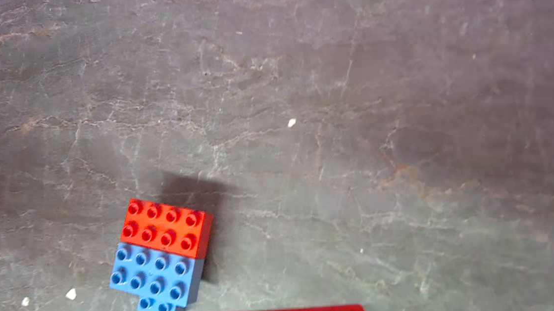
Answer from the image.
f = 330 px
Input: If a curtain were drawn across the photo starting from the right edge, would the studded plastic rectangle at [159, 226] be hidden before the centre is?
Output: no
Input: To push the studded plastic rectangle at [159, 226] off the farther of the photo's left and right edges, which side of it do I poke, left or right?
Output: left
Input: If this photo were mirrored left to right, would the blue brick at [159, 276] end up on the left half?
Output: no
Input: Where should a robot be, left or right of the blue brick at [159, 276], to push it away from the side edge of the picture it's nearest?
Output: left
